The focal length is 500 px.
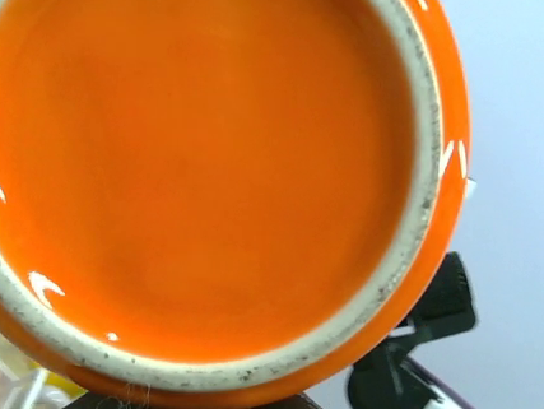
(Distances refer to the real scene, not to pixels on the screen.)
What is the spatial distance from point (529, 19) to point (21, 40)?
2.602 feet

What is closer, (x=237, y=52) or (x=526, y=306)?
(x=237, y=52)

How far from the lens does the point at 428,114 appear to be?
74mm

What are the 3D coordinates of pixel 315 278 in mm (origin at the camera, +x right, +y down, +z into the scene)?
(7, 12, 79)

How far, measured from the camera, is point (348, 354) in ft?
0.25

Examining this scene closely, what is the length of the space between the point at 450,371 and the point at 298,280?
702mm

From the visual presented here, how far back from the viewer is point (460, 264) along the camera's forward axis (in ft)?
1.41

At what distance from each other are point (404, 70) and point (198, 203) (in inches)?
1.42

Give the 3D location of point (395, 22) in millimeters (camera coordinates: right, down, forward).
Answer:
(17, -25, 72)

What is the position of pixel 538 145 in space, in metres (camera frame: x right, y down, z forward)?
(0.360, -0.078, 0.706)

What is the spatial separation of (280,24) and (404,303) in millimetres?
46

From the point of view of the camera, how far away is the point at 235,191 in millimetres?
78

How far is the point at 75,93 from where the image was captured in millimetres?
76

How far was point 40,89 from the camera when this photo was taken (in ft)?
0.25

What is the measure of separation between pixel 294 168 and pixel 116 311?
3.6 cm

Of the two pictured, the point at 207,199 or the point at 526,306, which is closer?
the point at 207,199

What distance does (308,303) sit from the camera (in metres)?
0.08

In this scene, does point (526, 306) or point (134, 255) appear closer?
point (134, 255)

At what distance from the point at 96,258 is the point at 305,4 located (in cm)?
5.0

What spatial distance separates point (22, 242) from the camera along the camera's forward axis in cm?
7.3

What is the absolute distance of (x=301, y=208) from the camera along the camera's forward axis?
0.08 meters
